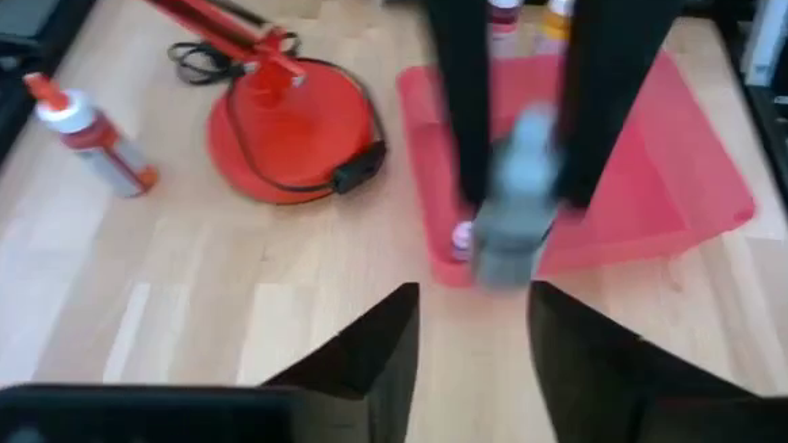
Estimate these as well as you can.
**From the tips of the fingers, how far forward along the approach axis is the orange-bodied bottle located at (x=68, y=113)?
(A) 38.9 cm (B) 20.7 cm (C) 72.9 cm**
(B) 20.7 cm

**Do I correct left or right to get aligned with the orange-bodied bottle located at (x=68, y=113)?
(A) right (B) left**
(B) left

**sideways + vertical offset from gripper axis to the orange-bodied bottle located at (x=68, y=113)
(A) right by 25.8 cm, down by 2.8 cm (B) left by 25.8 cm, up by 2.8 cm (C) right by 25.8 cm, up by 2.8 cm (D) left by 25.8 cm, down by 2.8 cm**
(B) left by 25.8 cm, up by 2.8 cm

